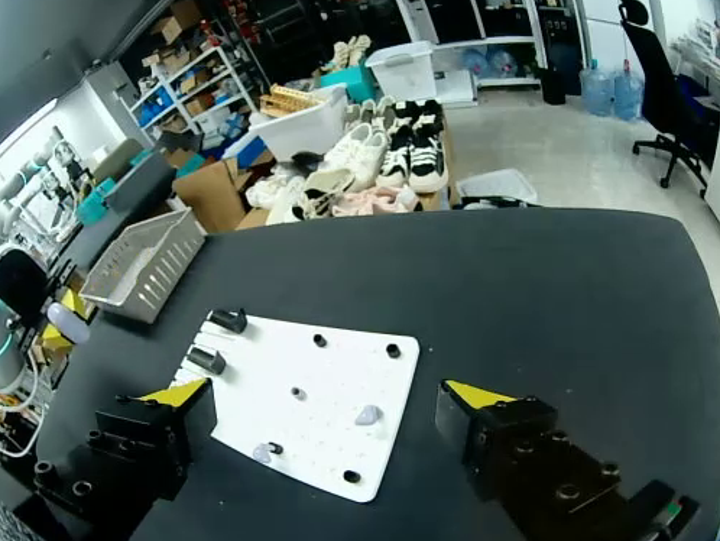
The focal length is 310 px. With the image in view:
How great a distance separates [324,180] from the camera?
864 millimetres

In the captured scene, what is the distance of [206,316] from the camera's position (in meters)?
0.418

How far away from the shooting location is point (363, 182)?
2.984ft

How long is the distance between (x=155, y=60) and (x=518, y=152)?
13.624ft

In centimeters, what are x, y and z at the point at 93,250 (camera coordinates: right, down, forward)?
(-123.3, -9.5, 101.8)

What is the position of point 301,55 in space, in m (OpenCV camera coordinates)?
(-0.659, -2.712, 3.097)

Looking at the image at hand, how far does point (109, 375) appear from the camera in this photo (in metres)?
0.400

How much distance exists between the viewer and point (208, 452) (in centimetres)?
26.4

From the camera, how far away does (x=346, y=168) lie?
897 mm

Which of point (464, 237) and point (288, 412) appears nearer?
point (288, 412)

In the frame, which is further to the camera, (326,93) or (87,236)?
(87,236)

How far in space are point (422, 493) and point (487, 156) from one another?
2.001 meters

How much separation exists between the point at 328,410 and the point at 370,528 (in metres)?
0.119

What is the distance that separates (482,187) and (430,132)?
76.2cm

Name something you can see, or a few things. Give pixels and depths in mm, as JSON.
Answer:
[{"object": "board", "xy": [334, 386], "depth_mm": 275}]

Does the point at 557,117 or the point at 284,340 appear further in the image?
the point at 557,117

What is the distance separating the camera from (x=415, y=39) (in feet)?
7.612

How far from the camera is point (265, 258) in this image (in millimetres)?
462
